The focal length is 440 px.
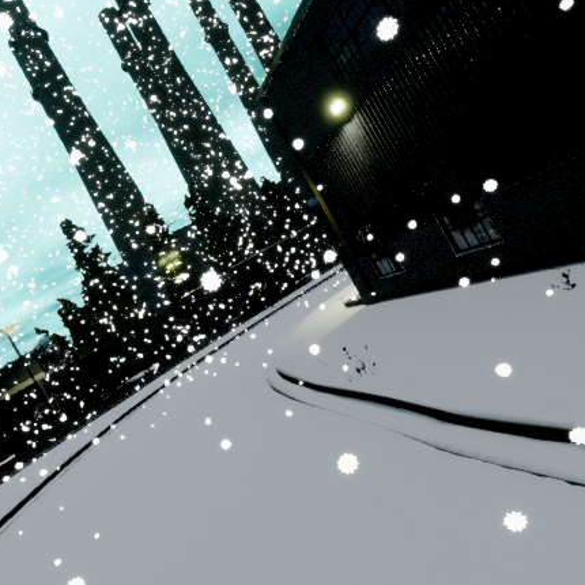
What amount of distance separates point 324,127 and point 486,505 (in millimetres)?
10701

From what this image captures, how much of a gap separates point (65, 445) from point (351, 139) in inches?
860

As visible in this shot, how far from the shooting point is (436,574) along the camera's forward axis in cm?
369

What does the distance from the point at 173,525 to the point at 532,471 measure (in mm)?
5594

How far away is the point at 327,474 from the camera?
618 centimetres

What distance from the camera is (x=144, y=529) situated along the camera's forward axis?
7593 millimetres

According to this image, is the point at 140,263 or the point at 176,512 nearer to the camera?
the point at 176,512

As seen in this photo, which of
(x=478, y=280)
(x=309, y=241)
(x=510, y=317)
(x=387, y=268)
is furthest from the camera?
(x=309, y=241)

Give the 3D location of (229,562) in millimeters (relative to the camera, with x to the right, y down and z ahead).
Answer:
(-795, 3325, 5342)

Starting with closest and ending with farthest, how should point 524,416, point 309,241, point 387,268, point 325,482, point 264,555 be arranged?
point 524,416 → point 264,555 → point 325,482 → point 387,268 → point 309,241

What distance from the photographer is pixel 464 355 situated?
22.7 ft

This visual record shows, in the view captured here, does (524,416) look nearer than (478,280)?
Yes

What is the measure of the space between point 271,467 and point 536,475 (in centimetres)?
429

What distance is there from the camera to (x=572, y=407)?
436 centimetres

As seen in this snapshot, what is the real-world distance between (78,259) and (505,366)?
51.3 m

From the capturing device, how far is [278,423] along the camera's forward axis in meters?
9.27

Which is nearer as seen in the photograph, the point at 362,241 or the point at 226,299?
the point at 362,241

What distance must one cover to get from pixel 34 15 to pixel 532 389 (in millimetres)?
9462

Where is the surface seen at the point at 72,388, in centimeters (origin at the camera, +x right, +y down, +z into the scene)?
(-1808, 785, 3453)

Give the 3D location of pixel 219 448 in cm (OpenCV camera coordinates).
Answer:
(-166, 350, 971)

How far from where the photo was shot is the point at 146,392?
88.6 ft

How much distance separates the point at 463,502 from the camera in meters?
4.34

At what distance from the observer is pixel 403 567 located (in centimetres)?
394
